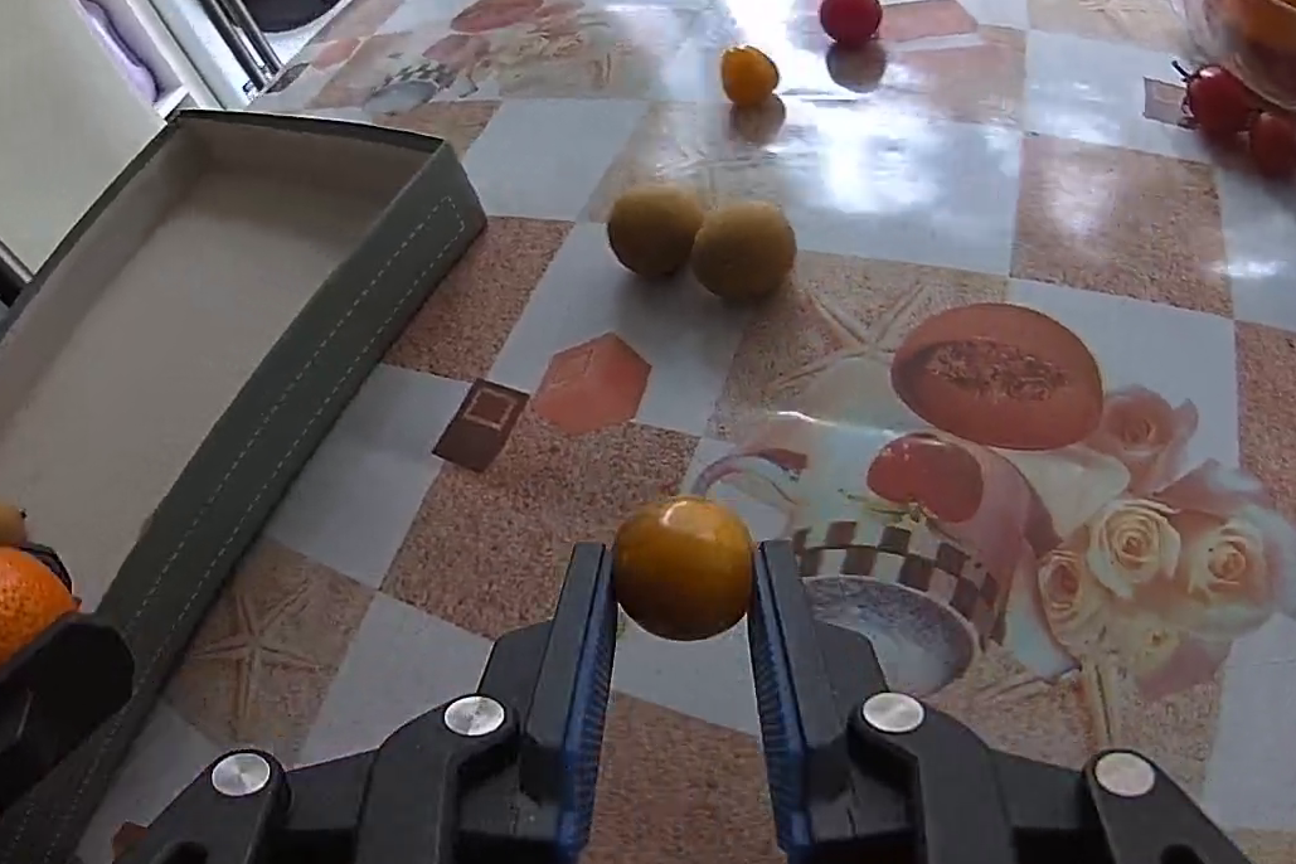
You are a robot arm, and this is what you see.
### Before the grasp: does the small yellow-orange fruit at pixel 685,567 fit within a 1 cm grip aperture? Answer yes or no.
no

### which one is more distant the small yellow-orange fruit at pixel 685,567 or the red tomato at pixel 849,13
the red tomato

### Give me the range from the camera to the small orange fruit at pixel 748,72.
roughly 24.5 cm

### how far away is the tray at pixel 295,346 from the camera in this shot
roughly 19.3 cm

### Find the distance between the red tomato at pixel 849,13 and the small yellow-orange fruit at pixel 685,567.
roughly 21.8 cm

